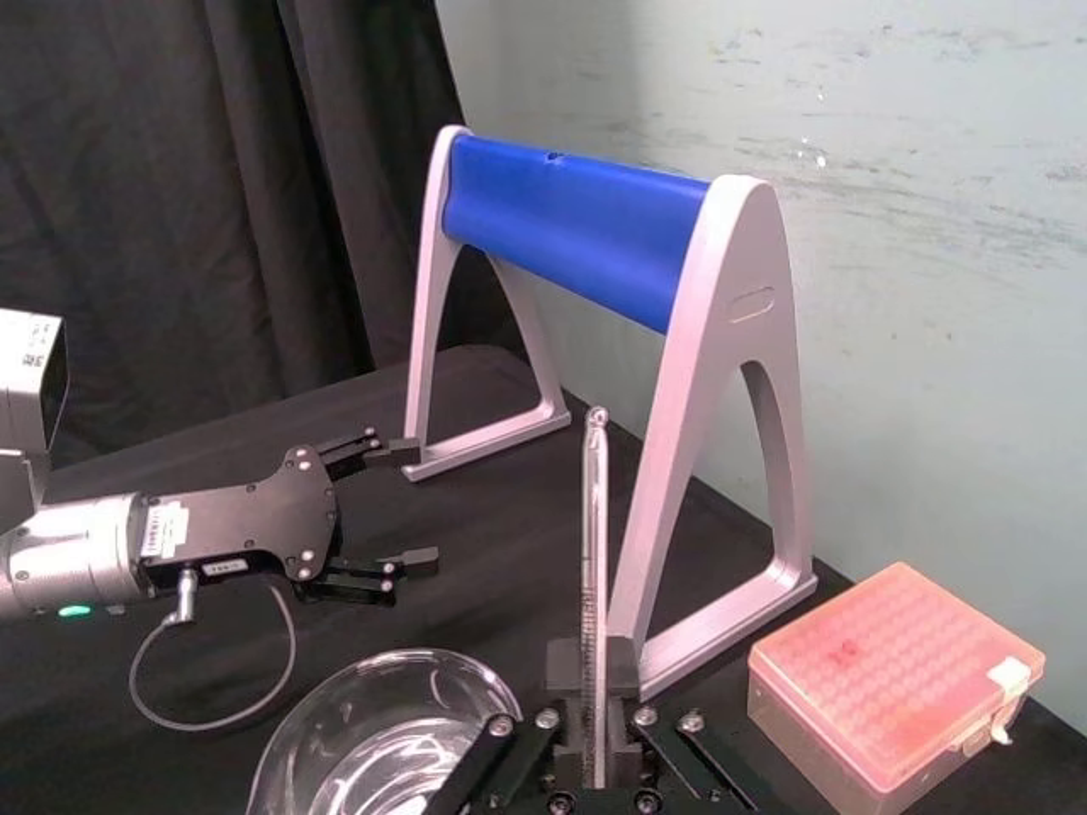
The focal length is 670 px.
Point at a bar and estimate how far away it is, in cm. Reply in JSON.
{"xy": [578, 230], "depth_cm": 35.7}
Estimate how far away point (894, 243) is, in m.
0.62
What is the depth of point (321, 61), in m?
0.80
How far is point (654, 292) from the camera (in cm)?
31.2
